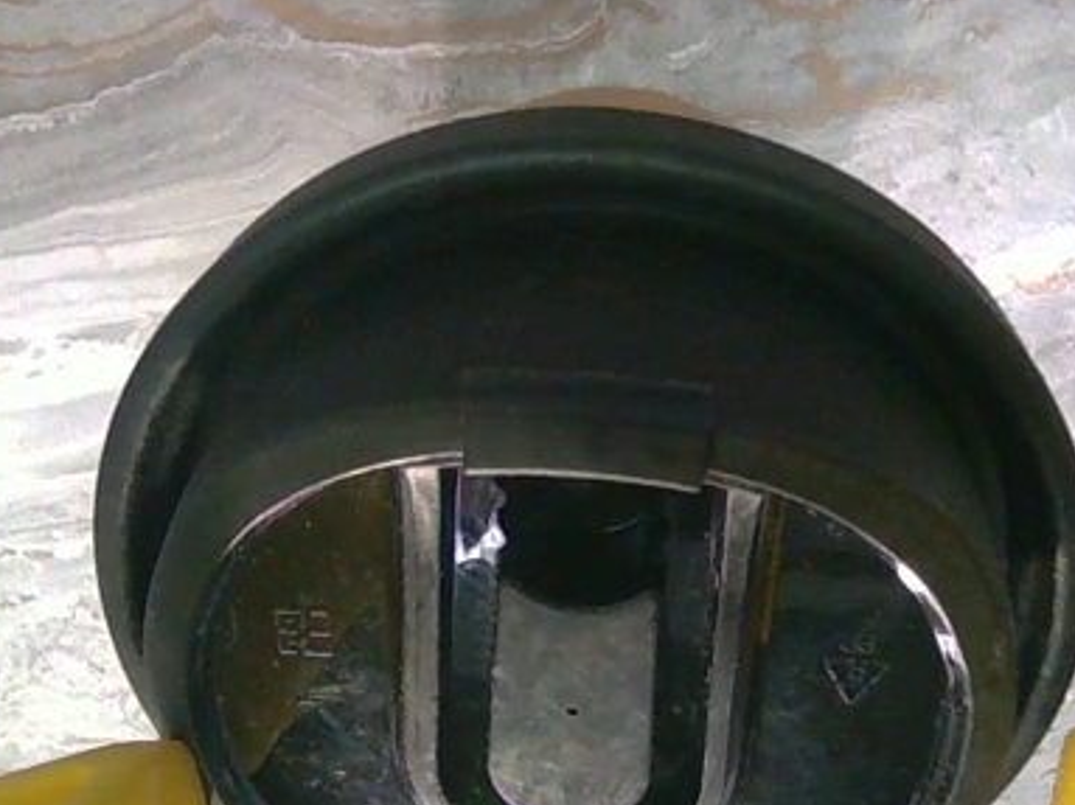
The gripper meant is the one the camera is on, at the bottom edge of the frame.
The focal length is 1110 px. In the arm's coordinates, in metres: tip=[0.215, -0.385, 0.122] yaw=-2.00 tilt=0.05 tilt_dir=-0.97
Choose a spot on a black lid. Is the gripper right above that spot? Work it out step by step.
Black lid: pixel (593, 548)
Going straight down, the gripper lands at: (621, 794)
Offset right in the picture ≈ -0.001 m
Offset up in the picture ≈ 0.026 m
Picture right, in the arm's axes = (cos(yaw), sin(yaw)) = (cos(-2.00), sin(-2.00)) = (-0.416, -0.909)
Picture up, in the arm's axes = (-sin(yaw), cos(yaw)) = (0.909, -0.416)
Move = offset right * picture right + offset up * picture up = -0.001 * (-0.416, -0.909) + 0.026 * (0.909, -0.416) = (0.024, -0.010) m
Target = tip + move = (0.215, -0.385) + (0.024, -0.010) = (0.239, -0.395) m
Length of the move = sqrt(0.024^2 + (-0.010)^2) = 0.026 m
Lined up (within 0.02 m)? 0.026 >= 0.02, so no
